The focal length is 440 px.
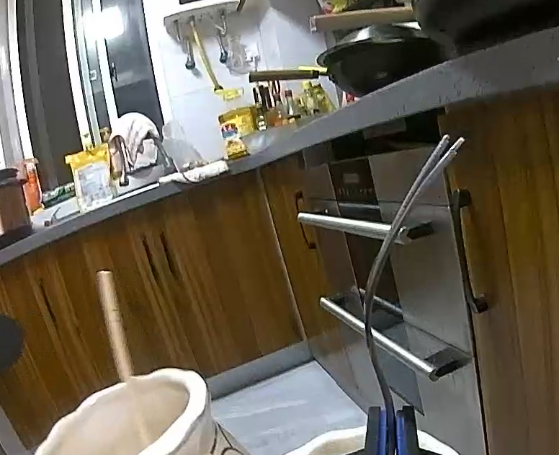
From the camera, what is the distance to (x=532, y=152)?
0.351m

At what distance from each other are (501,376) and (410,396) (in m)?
0.349

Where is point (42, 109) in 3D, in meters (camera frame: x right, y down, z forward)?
(-1.195, -0.622, 1.934)

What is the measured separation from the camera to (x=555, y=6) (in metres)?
0.262

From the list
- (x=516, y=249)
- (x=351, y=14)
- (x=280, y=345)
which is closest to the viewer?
(x=516, y=249)

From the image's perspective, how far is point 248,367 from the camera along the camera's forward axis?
1.563m

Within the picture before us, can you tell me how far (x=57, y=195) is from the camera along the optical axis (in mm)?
1877

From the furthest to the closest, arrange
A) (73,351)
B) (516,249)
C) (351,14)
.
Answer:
(73,351), (351,14), (516,249)

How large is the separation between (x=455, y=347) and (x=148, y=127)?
1.543 meters

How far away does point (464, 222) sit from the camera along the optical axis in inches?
19.08

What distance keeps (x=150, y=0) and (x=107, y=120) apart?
647 millimetres

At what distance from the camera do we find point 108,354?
143.4cm

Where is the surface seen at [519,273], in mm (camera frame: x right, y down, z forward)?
(246, 42, 410)

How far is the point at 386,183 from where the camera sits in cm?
65.2

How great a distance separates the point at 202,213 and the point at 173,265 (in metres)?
0.195

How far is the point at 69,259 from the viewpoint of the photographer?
4.537 ft

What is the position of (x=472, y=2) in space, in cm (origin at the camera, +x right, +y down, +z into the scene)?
(14.8, -20.1, 32.0)

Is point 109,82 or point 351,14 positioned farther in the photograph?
point 109,82

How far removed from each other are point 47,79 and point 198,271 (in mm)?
1367

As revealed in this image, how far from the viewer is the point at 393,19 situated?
2.253ft

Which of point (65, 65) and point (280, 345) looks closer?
point (280, 345)

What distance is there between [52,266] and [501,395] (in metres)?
1.385

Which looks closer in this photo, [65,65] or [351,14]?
[351,14]
